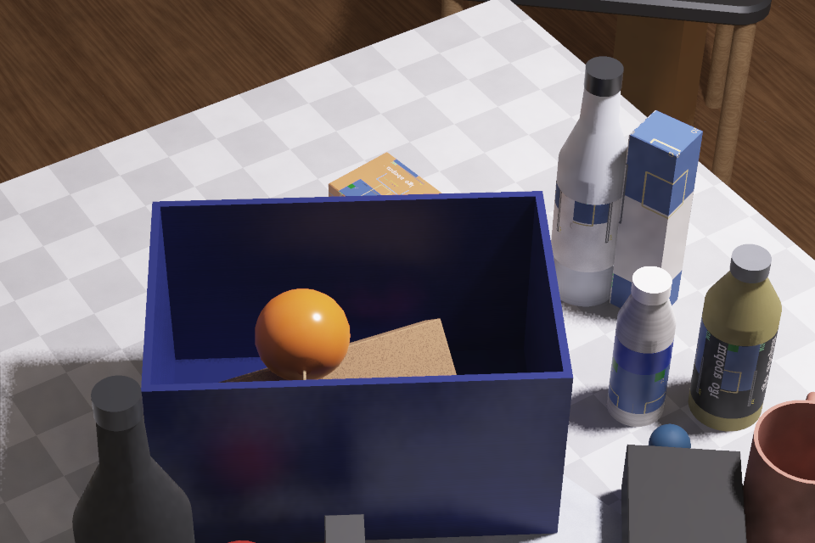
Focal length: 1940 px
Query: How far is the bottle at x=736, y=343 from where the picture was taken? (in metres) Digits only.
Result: 1.48
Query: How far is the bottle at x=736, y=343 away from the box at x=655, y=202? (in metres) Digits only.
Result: 0.14
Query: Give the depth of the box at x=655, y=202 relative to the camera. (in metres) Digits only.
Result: 1.55
